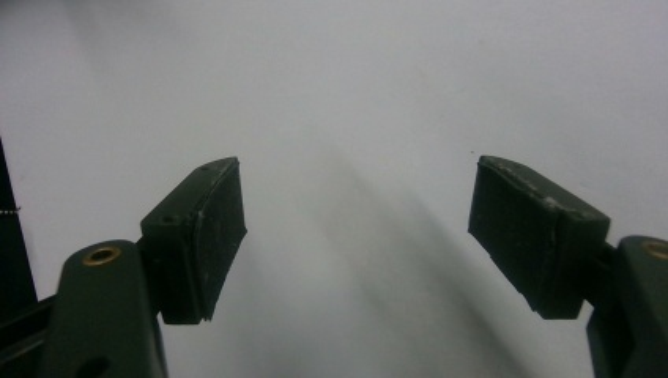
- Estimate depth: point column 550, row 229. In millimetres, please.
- 70 mm.
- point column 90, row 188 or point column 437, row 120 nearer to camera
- Point column 437, row 120.
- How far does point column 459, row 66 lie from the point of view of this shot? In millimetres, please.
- 159 mm.
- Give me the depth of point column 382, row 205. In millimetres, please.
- 138 mm.
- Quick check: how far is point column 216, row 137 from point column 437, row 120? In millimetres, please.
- 106 mm.
